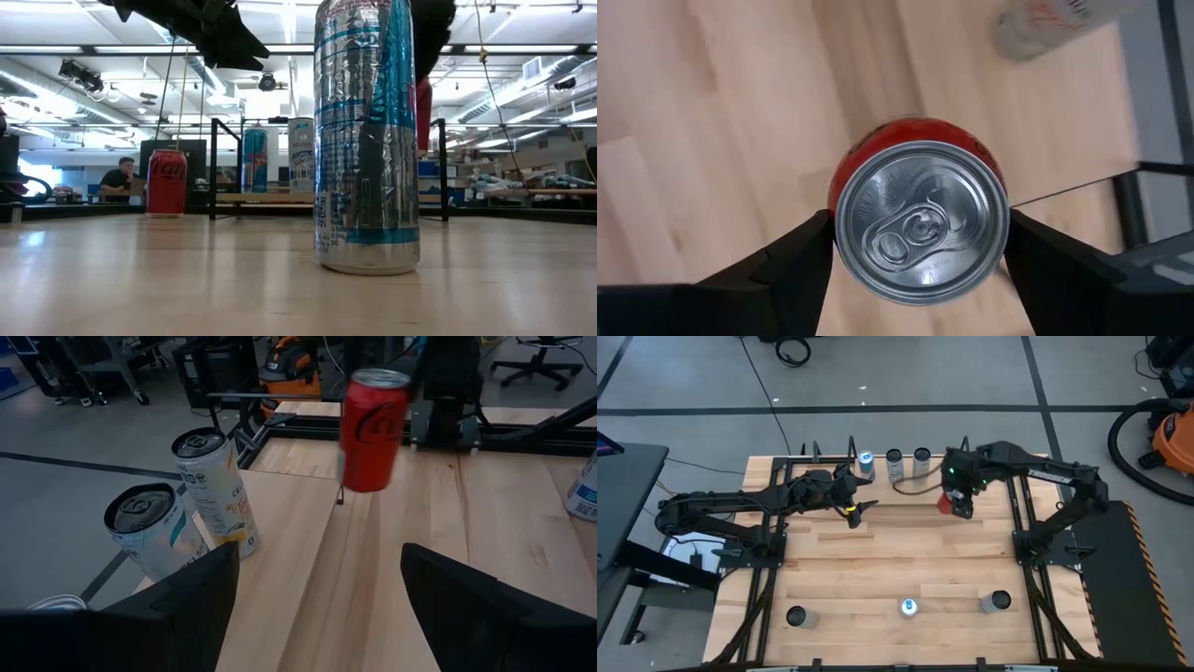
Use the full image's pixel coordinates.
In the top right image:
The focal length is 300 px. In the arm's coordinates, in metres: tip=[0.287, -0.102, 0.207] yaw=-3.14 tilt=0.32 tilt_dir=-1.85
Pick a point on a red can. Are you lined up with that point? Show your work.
Red can: pixel (918, 217)
Spot straight below the gripper: (923, 221)
Offset right in the picture: about -0.004 m
Offset up in the picture: about 0.004 m
Picture right, in the arm's axes = (cos(yaw), sin(yaw)) = (cos(-3.14), sin(-3.14)) = (-1.000, -0.002)
Picture up, in the arm's axes = (-sin(yaw), cos(yaw)) = (0.002, -1.000)
Move = offset right * picture right + offset up * picture up = -0.004 * (-1.000, -0.002) + 0.004 * (0.002, -1.000) = (0.004, -0.004) m
New position = tip + move = (0.287, -0.102) + (0.004, -0.004) = (0.291, -0.106) m
Distance to move = sqrt(0.004^2 + (-0.004)^2) = 0.006 m
Lined up (within 0.02 m)? 0.006 < 0.02, so yes
